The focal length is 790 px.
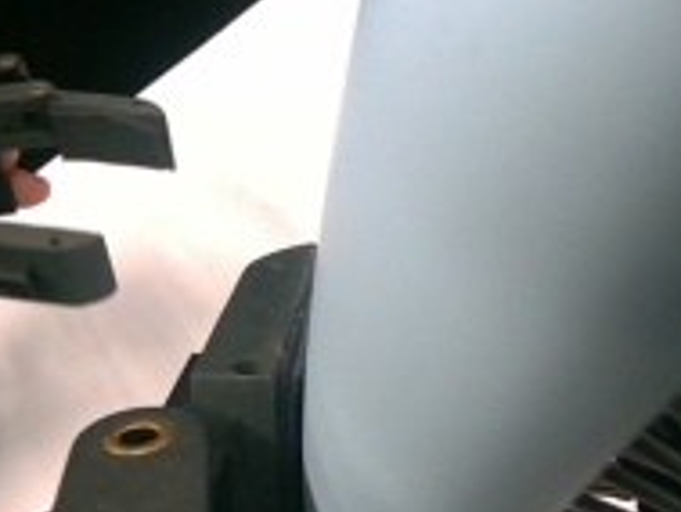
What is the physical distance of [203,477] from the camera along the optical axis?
0.068 m

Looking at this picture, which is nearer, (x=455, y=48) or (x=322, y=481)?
(x=455, y=48)

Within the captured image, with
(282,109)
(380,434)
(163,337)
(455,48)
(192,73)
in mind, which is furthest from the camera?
(192,73)

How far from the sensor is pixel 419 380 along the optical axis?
0.058 meters

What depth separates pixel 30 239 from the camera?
220mm

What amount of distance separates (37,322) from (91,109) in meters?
0.166

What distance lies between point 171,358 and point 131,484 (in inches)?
10.81

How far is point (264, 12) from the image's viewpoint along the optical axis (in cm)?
50.9

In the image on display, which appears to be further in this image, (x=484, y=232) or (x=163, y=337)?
(x=163, y=337)

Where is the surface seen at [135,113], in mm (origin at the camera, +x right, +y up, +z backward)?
(-68, 47, -269)

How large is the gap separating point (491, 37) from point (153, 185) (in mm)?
405

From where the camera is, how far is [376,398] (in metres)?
0.063

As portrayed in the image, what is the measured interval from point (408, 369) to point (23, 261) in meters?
0.187

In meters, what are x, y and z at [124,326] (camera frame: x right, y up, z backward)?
(-0.097, -0.032, -0.362)

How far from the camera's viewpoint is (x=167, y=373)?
329 millimetres

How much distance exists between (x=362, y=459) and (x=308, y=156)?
1.065ft

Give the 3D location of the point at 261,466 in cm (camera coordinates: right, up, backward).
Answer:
(-0.8, -2.1, -7.9)

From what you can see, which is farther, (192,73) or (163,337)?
(192,73)

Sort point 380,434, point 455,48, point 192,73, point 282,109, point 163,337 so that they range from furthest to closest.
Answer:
point 192,73 > point 282,109 > point 163,337 > point 380,434 > point 455,48

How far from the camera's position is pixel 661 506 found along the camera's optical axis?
7.4 cm

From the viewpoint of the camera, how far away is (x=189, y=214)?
1.307 ft

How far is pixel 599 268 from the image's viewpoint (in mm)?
45

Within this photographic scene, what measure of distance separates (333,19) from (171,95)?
0.110 meters
